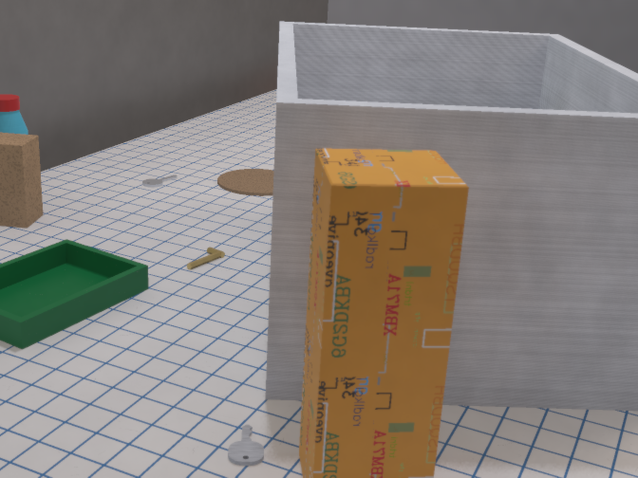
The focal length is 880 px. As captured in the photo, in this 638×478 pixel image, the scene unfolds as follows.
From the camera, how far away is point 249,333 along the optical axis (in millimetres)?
739

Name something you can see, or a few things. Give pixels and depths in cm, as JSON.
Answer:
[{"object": "box", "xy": [379, 311], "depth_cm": 47.3}, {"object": "coaster", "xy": [248, 182], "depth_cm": 111.5}, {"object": "tray", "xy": [40, 289], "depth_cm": 78.9}, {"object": "hex key", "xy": [206, 259], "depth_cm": 87.1}]

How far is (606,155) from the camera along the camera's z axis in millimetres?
585

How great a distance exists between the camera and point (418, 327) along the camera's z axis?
47.9 cm

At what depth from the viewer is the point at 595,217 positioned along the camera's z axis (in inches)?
23.65

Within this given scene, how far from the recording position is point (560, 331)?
0.631m

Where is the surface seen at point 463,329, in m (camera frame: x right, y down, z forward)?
(0.103, 0.064, 0.628)

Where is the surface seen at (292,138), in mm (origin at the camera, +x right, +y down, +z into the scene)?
(-17, -65, 573)

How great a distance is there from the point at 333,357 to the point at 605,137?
0.801 ft

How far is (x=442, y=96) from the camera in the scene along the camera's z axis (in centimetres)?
95.8

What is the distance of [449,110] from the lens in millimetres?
570

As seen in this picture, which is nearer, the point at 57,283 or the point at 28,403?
the point at 28,403

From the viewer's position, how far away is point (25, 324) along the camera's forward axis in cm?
68.7

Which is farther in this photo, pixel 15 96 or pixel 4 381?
pixel 15 96

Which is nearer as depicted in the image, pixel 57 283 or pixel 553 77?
pixel 57 283

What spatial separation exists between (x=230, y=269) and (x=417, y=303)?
1.353 ft

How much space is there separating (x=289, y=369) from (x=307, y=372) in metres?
0.097

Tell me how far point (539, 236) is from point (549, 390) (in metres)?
0.122
